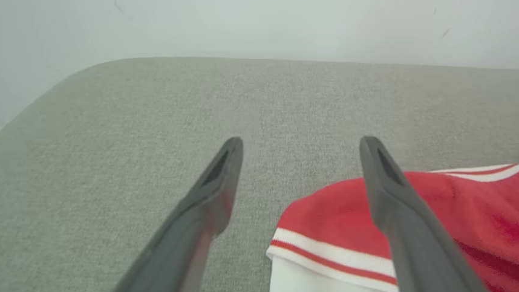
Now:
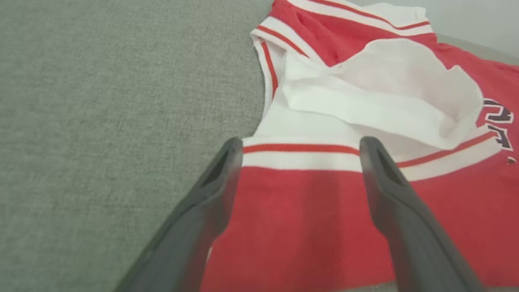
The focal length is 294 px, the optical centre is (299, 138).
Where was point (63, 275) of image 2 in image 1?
[262, 253]
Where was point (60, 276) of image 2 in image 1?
[260, 254]
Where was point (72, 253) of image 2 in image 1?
[264, 242]
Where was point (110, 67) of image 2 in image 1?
[260, 138]
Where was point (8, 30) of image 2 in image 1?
[199, 123]
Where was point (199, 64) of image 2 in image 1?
[311, 129]
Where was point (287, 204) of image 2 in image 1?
hidden
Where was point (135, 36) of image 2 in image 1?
[269, 116]
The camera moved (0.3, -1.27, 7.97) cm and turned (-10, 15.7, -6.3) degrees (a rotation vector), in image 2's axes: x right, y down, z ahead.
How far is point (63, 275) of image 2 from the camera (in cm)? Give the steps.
Match in image 1: (262, 253)
Lens distortion: too large to triangulate
Depth by eye ≈ 9.6 cm
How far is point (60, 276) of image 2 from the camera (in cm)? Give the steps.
Match in image 1: (260, 254)
Lens distortion: too large to triangulate
Depth by eye ≈ 9.6 cm
